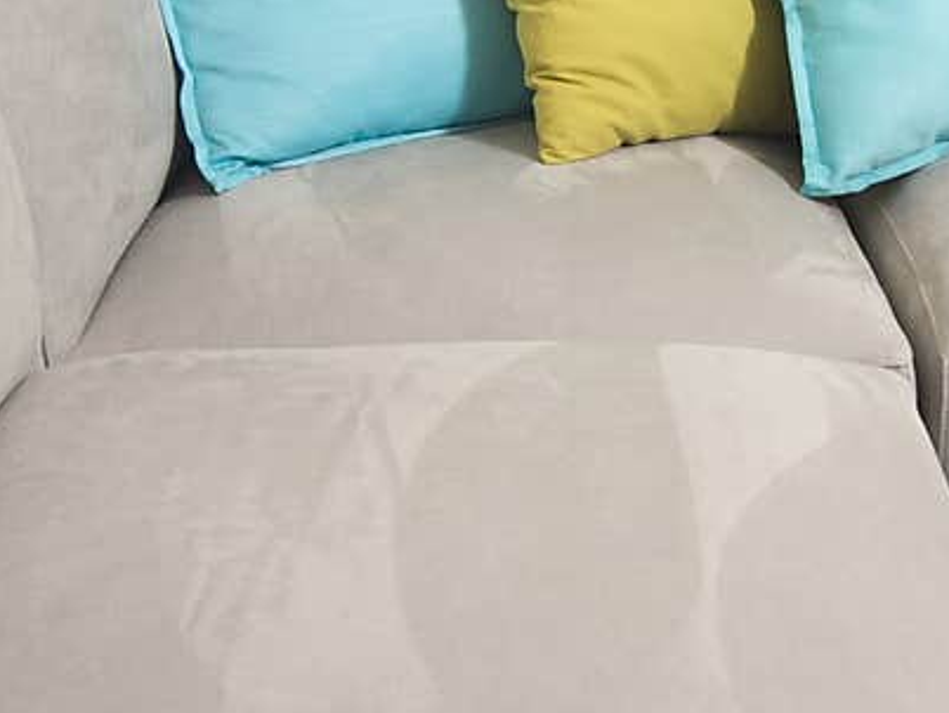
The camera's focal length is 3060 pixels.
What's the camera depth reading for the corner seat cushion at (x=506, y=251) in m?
2.5 m
